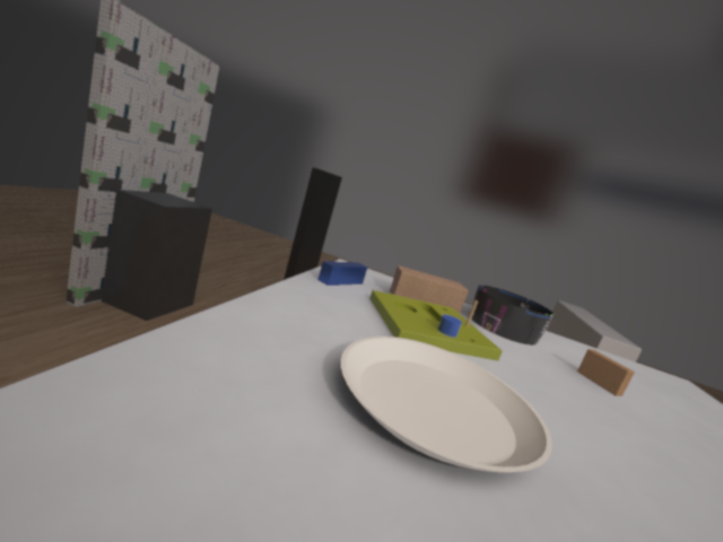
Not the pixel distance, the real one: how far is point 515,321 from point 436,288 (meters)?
0.12 meters
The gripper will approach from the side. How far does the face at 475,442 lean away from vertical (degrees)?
90°
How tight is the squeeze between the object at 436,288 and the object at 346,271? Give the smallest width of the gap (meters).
0.05 meters
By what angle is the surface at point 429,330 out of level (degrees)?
1°
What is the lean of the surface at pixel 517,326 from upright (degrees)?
6°
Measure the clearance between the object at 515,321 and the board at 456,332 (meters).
0.04 meters
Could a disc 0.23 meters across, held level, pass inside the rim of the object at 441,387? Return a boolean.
false
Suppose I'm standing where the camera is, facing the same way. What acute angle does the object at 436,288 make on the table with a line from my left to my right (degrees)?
4°
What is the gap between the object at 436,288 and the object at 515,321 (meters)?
0.02 meters
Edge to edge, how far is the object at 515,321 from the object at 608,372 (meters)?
0.07 meters
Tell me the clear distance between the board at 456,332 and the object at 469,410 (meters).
0.03 meters
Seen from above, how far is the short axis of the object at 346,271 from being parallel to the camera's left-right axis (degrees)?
36°
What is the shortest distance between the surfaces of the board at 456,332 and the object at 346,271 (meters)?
0.05 meters
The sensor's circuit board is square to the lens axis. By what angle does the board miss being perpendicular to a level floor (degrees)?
12°
